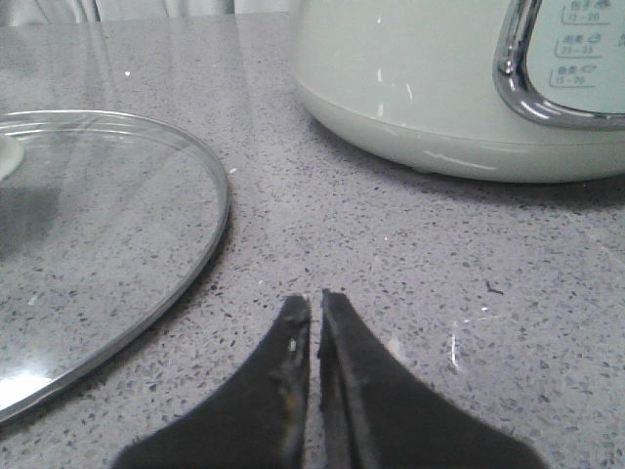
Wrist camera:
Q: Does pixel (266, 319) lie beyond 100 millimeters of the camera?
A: Yep
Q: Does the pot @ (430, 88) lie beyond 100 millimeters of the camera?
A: Yep
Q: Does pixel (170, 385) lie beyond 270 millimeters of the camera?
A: Nope
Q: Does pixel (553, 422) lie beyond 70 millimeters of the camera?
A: Yep
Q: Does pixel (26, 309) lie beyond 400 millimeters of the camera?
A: Nope
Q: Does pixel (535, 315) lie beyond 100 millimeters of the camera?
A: Yep
